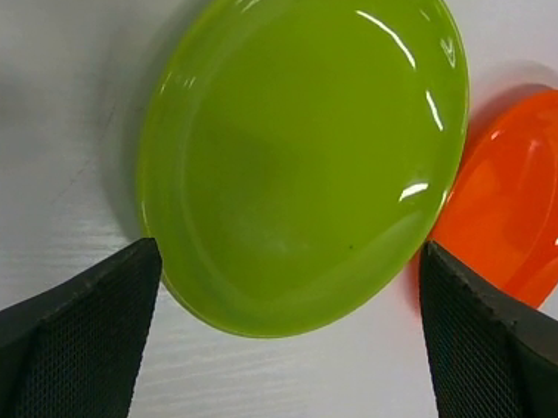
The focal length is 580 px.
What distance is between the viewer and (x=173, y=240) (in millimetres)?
197

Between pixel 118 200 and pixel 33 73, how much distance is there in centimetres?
4.8

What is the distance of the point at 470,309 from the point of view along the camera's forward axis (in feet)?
0.320

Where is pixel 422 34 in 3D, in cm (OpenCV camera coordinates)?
(5.7, -6.9, 22.5)

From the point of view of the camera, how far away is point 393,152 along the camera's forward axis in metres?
0.246

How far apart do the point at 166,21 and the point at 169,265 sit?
79 mm

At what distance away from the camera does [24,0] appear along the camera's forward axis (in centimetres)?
15.5

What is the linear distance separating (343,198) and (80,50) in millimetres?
119

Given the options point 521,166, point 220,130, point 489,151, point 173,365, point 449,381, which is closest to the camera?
point 449,381

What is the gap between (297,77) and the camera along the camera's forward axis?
0.676 ft

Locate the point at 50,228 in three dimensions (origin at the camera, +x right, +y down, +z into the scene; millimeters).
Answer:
(-71, 6, 184)

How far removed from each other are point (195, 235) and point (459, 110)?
12.7 cm

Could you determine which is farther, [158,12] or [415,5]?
[415,5]

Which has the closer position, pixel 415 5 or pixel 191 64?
pixel 191 64

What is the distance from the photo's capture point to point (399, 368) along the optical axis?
1.065 feet

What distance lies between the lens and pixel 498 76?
0.913ft

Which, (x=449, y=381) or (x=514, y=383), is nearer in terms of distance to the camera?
(x=514, y=383)

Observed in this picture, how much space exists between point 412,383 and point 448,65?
0.628 feet

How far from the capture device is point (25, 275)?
7.31 inches

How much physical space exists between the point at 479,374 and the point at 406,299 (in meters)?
0.216

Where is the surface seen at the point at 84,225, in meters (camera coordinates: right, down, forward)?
(-0.062, 0.005, 0.190)

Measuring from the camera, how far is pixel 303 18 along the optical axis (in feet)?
0.646

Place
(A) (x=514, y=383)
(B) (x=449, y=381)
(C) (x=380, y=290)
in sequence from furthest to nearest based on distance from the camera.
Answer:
(C) (x=380, y=290) > (B) (x=449, y=381) > (A) (x=514, y=383)
